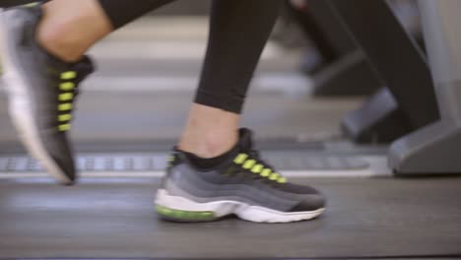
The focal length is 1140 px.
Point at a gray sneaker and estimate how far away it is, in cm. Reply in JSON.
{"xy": [234, 190], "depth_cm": 187.3}
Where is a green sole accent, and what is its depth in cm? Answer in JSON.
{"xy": [184, 215], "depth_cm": 186.1}
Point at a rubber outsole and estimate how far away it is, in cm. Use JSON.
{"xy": [223, 211], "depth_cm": 187.9}
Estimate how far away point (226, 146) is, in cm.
185.3
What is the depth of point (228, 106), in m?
1.818
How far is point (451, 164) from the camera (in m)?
2.245
